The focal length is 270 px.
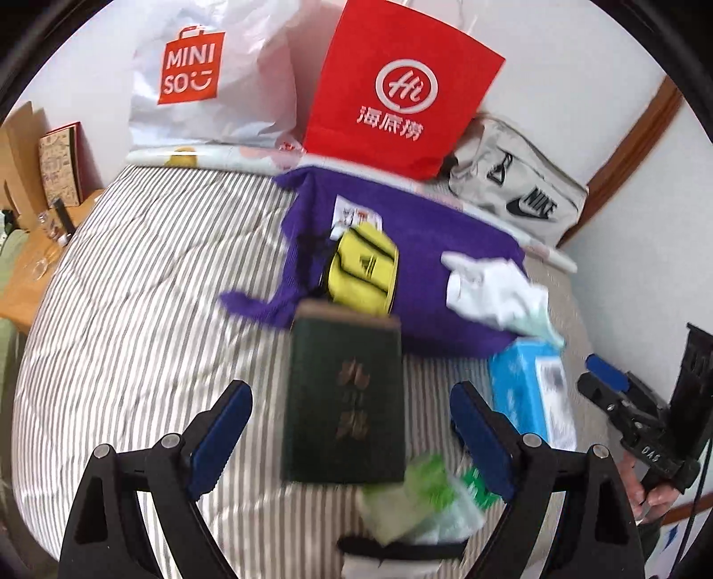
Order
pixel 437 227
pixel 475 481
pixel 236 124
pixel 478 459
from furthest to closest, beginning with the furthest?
1. pixel 437 227
2. pixel 236 124
3. pixel 475 481
4. pixel 478 459

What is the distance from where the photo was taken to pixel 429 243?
13.60 inches

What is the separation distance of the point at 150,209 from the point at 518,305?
17.22 inches

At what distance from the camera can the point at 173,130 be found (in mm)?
242

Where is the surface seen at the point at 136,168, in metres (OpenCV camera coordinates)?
(-0.312, -0.204, 0.263)

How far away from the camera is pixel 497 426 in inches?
2.93

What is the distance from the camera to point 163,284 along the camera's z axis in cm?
21.7

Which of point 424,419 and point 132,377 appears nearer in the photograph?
point 132,377

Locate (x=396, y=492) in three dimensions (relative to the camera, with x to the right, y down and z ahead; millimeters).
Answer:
(32, 134, 167)

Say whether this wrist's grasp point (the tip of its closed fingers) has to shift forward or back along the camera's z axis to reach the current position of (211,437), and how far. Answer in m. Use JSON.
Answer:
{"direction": "back", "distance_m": 0.059}

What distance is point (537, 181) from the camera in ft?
1.212

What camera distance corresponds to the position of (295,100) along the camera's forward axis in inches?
11.87

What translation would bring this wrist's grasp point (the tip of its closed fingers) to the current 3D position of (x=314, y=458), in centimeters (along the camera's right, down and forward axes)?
(-2.1, 4.9, 0.6)

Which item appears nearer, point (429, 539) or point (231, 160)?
point (429, 539)

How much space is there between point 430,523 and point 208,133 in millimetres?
494

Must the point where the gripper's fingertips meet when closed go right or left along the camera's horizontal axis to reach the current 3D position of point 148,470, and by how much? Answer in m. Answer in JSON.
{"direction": "left", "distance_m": 0.057}

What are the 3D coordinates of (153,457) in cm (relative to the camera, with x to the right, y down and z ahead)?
(-5.8, 4.4, 5.6)

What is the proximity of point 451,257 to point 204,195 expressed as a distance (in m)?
0.314

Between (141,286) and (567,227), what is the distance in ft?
2.347

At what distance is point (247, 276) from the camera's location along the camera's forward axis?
25.0 centimetres

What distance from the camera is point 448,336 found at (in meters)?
0.243

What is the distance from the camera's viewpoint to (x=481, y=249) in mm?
377

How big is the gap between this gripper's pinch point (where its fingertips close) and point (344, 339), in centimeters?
5.1

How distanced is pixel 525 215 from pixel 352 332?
17.14 inches

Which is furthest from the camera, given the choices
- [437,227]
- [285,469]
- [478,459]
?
[437,227]

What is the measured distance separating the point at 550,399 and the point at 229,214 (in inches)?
15.96
